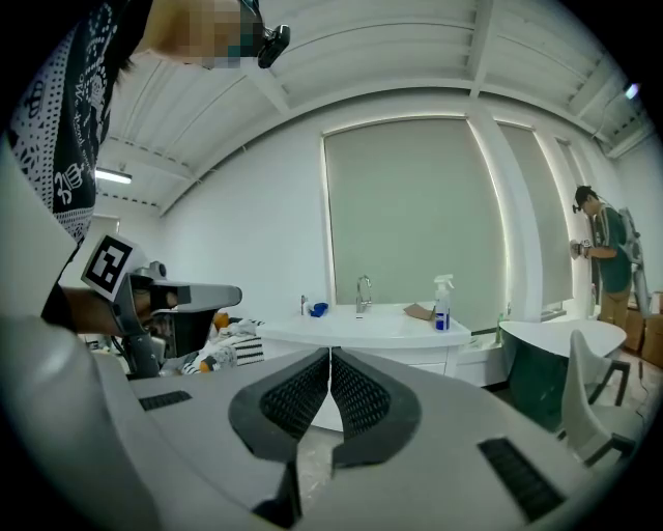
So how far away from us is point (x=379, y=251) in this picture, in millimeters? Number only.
1254
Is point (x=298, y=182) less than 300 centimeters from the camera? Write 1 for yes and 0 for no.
1
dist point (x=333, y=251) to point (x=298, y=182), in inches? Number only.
28.6
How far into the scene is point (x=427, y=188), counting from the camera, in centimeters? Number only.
112.6
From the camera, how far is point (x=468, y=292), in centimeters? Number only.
102.7
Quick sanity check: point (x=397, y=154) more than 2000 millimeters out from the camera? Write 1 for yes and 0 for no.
0
